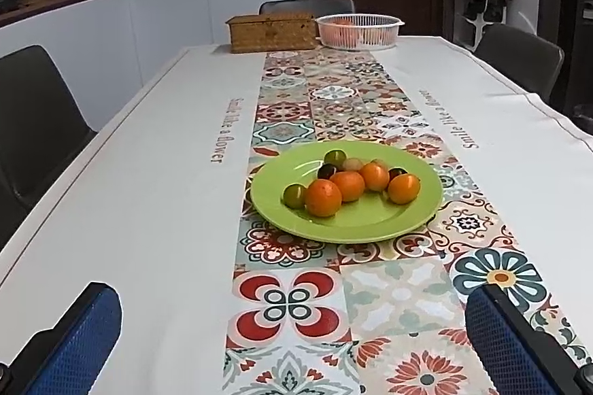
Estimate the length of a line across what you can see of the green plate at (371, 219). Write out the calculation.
Actual span ≈ 21.9 cm
Edge pixels: (250, 192), (442, 192)
Span in the image = 442 - 250 = 192 px
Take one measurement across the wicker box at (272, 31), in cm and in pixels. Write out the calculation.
Actual span ≈ 25.4 cm
Edge pixels: (230, 34), (315, 29)
Span in the image = √((315 - 230)² + (34 - 29)²) = 85 px
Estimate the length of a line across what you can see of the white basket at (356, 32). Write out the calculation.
Actual span ≈ 23.8 cm
Edge pixels: (319, 32), (398, 32)
Span in the image = 398 - 319 = 79 px
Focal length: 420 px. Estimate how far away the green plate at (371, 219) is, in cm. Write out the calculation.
Distance = focal length × actual span / span in the image = 420 × 21.9 / 192 = 47.9 cm
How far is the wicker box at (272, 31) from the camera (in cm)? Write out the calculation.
Distance = focal length × actual span / span in the image = 420 × 25.4 / 85 = 125.5 cm
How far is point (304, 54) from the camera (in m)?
1.16
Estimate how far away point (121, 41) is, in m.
1.90
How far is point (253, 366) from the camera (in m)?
0.29
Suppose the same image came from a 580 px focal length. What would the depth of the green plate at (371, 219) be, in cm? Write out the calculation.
Distance = focal length × actual span / span in the image = 580 × 21.9 / 192 = 66.2 cm
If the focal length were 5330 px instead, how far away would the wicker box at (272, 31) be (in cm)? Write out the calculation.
Distance = focal length × actual span / span in the image = 5330 × 25.4 / 85 = 1592.7 cm
